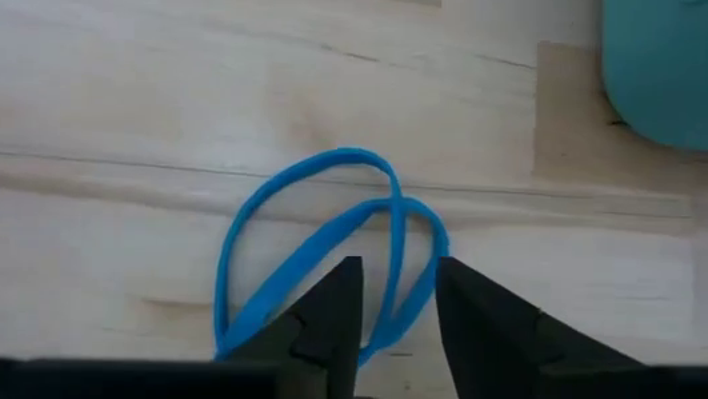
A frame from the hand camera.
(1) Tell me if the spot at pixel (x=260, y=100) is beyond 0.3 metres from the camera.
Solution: no
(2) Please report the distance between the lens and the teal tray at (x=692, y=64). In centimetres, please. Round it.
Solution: 10 centimetres
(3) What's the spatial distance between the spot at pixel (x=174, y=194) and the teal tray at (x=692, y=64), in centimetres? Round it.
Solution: 13 centimetres
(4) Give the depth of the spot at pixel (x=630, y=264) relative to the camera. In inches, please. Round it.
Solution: 5 inches
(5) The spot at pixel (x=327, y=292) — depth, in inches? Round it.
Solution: 3 inches
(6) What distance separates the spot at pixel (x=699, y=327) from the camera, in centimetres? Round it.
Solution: 13 centimetres
